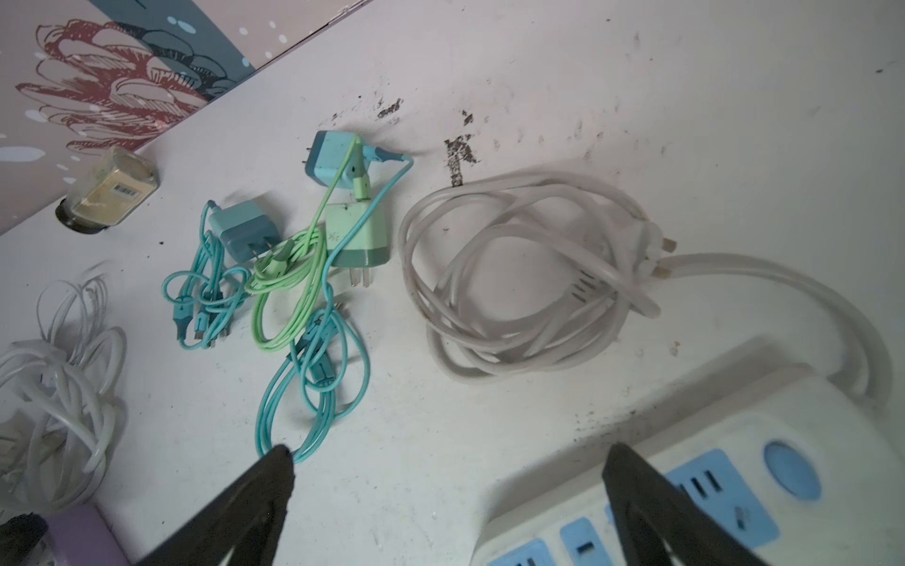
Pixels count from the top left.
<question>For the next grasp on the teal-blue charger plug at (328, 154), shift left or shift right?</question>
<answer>Confirmed: left.</answer>
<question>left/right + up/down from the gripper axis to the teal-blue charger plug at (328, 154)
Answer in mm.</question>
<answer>It's 100mm left and 54mm up in the gripper's frame.</answer>
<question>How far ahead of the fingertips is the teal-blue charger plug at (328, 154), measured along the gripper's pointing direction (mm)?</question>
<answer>The teal-blue charger plug at (328, 154): 221mm.</answer>
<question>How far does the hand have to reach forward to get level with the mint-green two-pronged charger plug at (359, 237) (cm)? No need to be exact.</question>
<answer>Approximately 16cm.</answer>
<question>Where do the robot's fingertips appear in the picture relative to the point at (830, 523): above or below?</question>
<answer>The robot's fingertips appear above the point at (830, 523) in the picture.</answer>
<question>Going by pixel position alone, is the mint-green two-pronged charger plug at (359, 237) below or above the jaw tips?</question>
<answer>The mint-green two-pronged charger plug at (359, 237) appears above the jaw tips in the photo.</answer>
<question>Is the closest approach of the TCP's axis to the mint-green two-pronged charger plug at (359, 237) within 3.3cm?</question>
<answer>No</answer>
